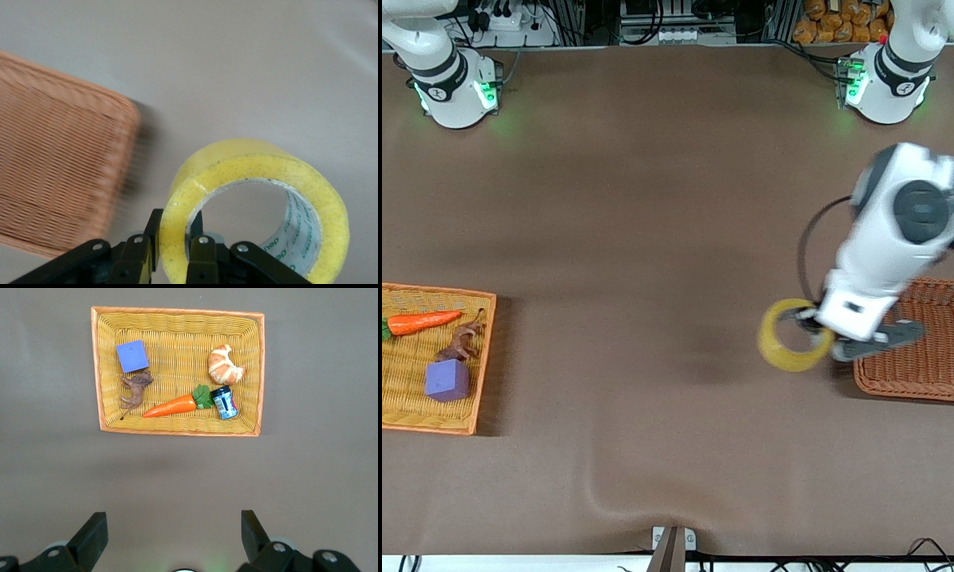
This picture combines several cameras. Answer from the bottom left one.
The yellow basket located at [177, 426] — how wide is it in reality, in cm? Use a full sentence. The width across the yellow basket located at [177, 426] works out to 39.4 cm.
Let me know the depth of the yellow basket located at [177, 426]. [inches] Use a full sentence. The yellow basket located at [177, 426] appears at a camera distance of 22.7 in.
